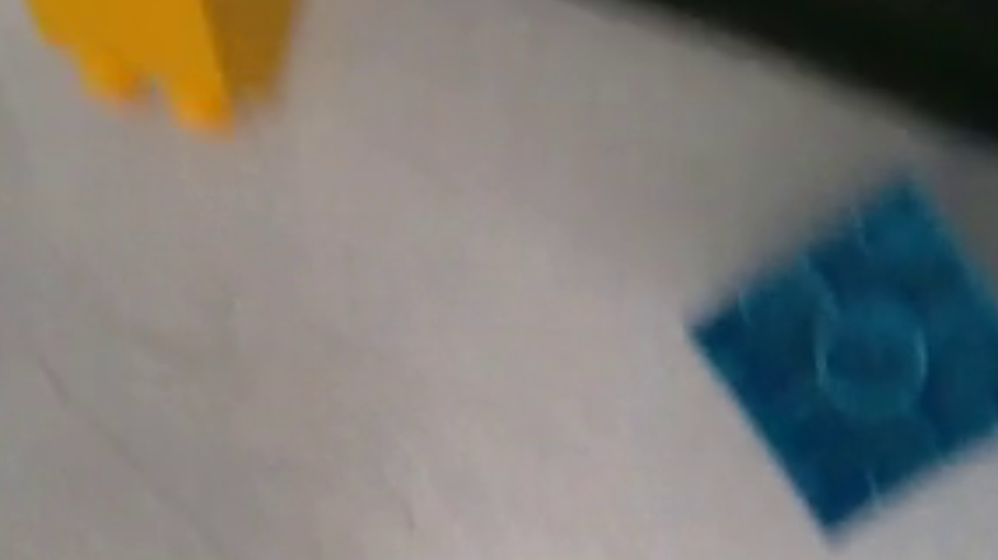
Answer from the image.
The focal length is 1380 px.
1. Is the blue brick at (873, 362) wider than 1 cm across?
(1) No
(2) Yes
2
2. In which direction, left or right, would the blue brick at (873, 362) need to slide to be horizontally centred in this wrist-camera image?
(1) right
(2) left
2
